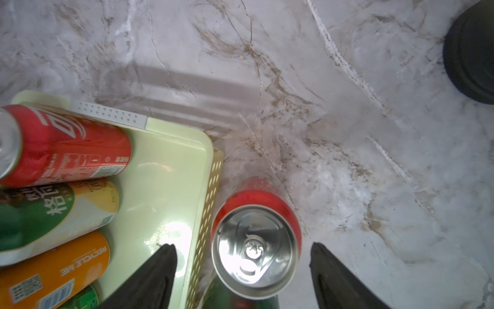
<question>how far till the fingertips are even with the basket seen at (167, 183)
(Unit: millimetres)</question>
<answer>128 millimetres along the approach axis.</answer>
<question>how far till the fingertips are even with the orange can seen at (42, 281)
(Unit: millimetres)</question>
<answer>31 millimetres along the approach axis.</answer>
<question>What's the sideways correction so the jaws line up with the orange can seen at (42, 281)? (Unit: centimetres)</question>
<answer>From here, 19 centimetres to the left.</answer>
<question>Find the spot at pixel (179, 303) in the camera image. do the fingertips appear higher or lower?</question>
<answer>In the camera image, the fingertips appear higher than the spot at pixel (179, 303).</answer>
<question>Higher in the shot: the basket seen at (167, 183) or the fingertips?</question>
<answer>The basket seen at (167, 183) is higher in the shot.</answer>
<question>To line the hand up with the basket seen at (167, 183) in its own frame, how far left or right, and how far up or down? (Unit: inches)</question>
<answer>It's 4 inches to the left and 2 inches down.</answer>
